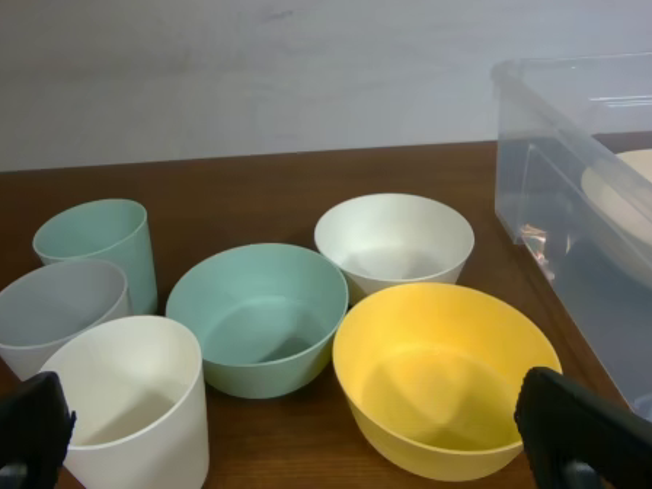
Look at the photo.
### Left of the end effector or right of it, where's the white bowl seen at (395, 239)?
Right.

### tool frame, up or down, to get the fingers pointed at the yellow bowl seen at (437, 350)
Down.

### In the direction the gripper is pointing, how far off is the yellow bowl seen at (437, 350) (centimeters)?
17.7 centimeters.

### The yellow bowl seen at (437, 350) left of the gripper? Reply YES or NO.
NO.

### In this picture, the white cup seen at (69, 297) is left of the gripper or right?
Left.

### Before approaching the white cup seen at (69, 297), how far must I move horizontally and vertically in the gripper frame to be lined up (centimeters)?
Left by 14.6 centimeters / down by 9.9 centimeters.

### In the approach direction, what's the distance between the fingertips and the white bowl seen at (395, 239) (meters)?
0.300 meters.

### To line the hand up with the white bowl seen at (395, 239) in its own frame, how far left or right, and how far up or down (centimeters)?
Right by 8.5 centimeters / down by 12.0 centimeters.

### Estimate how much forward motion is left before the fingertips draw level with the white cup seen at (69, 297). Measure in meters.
0.178 meters.

